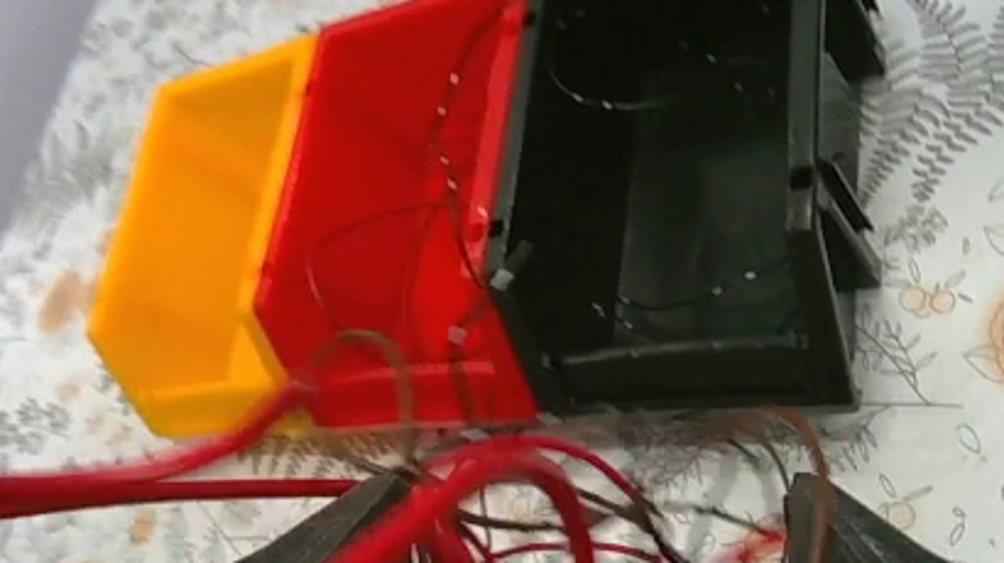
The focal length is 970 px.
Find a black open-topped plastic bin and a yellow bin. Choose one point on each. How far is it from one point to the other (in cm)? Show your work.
Black open-topped plastic bin: at (684, 258), depth ≈ 38.6 cm
Yellow bin: at (177, 336), depth ≈ 49.3 cm
Gap across the image ≈ 25.3 cm
Depth gap = 49.3 - 38.6 = 10.7 cm
Total distance = sqrt(gap across the image^2 + depth gap^2) = sqrt(25.3^2 + 10.7^2) = 27.5 cm
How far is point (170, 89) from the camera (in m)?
0.491
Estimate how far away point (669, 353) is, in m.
0.326
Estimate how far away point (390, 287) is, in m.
0.455
